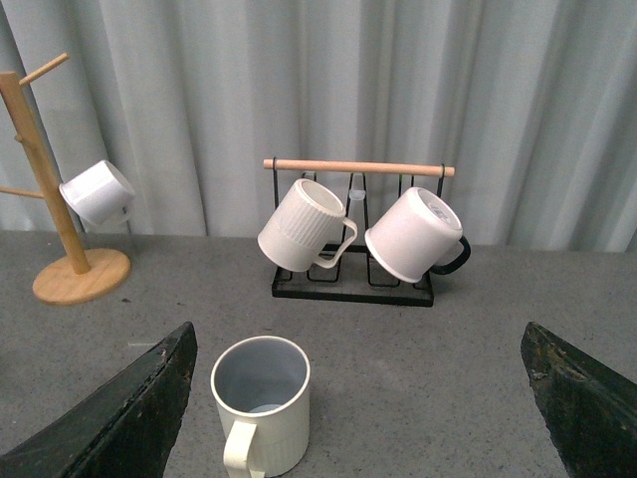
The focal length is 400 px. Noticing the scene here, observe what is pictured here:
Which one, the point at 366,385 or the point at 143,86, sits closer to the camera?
the point at 366,385

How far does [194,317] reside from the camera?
0.527 metres

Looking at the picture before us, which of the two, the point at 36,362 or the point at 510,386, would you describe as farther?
the point at 36,362

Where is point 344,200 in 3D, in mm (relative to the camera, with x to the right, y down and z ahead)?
(37, -62, 571)

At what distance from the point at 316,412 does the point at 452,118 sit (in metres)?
0.472

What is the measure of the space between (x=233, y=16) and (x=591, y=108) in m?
0.523

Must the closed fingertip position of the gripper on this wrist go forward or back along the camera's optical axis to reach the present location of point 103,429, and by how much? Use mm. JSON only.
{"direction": "back", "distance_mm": 37}

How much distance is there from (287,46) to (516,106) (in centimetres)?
34.3

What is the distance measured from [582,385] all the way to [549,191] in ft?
2.241

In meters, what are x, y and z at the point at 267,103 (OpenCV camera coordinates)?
(-0.076, -0.206, 0.578)

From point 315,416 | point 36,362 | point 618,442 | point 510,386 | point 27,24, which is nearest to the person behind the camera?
point 618,442

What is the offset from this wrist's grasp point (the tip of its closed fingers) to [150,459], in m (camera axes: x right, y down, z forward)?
(-0.041, 0.020, -0.023)

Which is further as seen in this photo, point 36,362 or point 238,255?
point 238,255

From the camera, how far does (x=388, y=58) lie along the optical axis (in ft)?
1.904

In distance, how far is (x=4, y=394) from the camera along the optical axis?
16.50 inches

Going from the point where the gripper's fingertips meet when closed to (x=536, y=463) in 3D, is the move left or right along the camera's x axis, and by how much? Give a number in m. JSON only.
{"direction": "right", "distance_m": 0.189}

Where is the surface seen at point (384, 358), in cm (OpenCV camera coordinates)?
(7.7, 13.4, 46.5)

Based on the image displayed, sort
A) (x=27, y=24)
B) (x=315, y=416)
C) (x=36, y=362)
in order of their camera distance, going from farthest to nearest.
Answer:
(x=27, y=24)
(x=36, y=362)
(x=315, y=416)

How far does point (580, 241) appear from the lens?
27.52 inches

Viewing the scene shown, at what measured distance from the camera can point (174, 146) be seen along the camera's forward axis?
617mm

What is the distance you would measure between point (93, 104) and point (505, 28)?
2.036 ft

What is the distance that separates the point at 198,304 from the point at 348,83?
1.242ft

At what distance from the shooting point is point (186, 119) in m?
0.610

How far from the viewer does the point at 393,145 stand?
64.9 centimetres

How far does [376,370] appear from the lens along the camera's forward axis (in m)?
0.449

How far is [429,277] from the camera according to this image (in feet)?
1.918

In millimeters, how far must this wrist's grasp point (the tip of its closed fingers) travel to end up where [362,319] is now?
433
